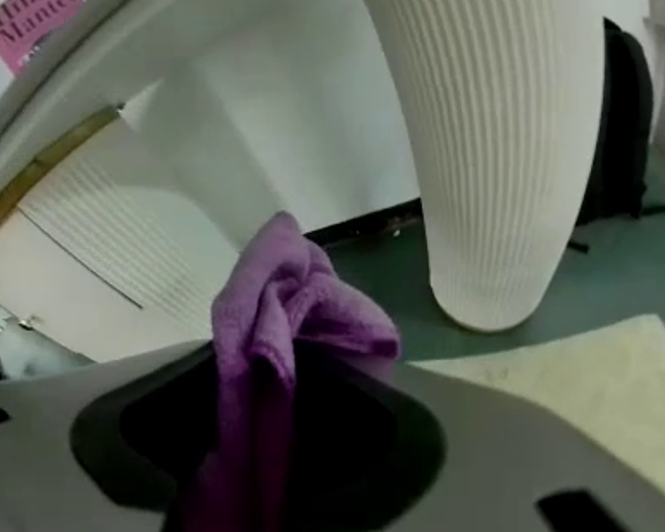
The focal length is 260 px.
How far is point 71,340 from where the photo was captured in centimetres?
29.7

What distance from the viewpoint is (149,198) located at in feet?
1.09

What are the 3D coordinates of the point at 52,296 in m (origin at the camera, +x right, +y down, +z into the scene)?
(-0.390, 0.066, 0.239)

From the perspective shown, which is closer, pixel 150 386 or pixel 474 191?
pixel 150 386

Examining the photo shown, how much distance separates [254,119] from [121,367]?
64.0 centimetres

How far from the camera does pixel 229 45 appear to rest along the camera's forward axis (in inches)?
15.91

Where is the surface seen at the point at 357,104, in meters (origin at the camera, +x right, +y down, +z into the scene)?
(0.077, -0.380, 0.560)

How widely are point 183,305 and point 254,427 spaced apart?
405 millimetres

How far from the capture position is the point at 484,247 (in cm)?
40.4

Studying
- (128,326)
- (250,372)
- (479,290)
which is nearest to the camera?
(250,372)

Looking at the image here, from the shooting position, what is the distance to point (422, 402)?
2.67 inches

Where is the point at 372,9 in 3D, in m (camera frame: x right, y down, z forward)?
(0.065, -0.271, 0.209)

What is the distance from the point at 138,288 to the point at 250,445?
362mm

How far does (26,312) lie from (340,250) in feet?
2.72

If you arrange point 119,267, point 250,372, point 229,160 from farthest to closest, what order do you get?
1. point 229,160
2. point 119,267
3. point 250,372

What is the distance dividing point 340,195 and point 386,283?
28.8 cm

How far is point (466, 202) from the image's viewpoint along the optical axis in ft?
1.17

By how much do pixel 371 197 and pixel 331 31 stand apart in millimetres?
470

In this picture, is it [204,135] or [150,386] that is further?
[204,135]

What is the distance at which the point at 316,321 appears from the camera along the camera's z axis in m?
0.11

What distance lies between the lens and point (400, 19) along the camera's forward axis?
0.20 metres

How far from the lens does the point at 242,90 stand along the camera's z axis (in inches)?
19.24

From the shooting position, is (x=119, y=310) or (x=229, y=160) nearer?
(x=119, y=310)
